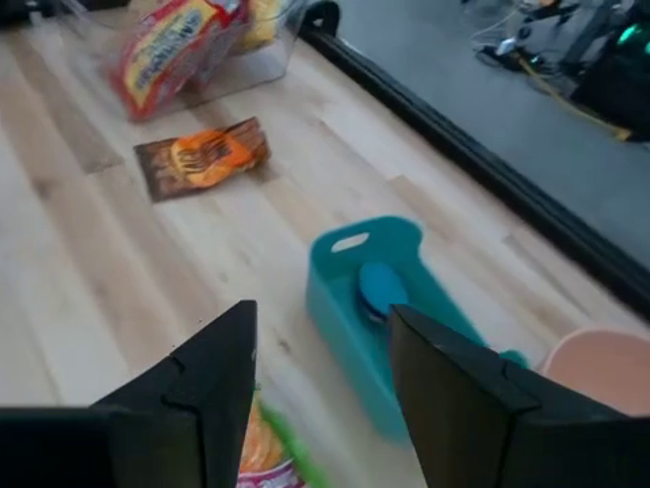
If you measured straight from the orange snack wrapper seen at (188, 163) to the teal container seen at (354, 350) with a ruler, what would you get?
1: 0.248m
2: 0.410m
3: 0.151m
1
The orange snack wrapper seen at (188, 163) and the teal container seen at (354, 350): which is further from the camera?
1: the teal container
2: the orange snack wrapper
2
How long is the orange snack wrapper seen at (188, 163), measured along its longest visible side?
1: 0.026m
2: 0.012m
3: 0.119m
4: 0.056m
3
